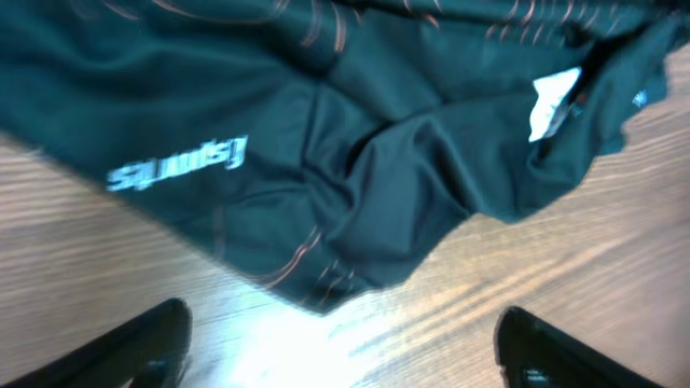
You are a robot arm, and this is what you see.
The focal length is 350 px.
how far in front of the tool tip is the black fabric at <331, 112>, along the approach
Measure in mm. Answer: I'd say 113 mm.
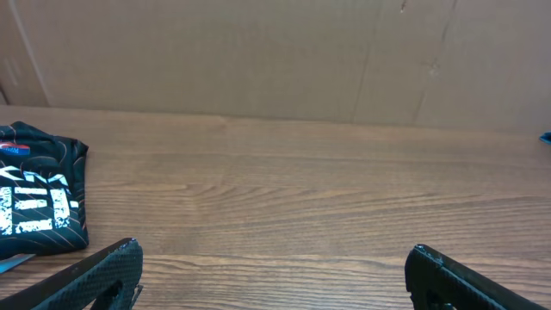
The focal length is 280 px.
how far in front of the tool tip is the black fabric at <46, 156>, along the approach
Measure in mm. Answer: I'd say 233 mm.
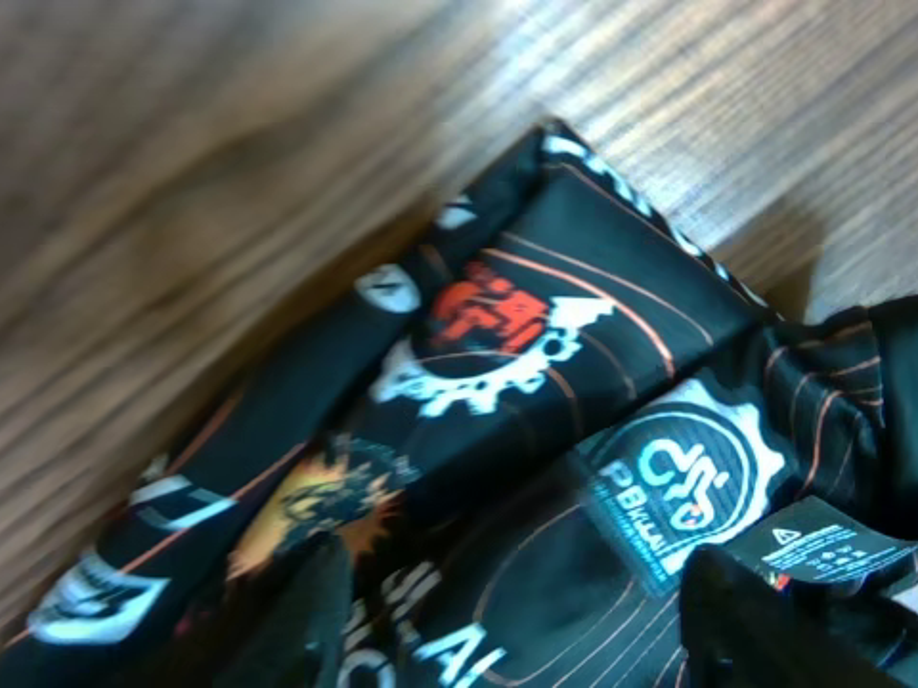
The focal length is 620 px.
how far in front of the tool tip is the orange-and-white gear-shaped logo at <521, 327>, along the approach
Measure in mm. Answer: I'd say 36 mm.
